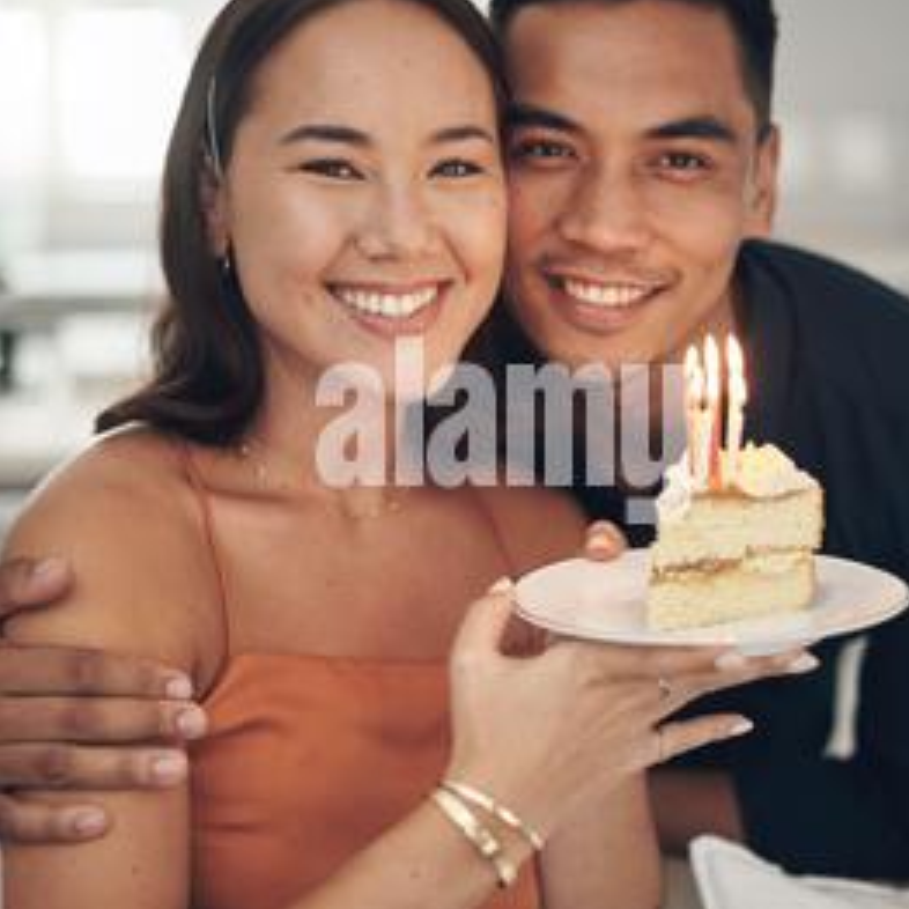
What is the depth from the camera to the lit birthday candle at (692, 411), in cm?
125.1
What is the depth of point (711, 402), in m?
1.259
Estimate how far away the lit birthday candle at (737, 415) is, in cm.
123.2
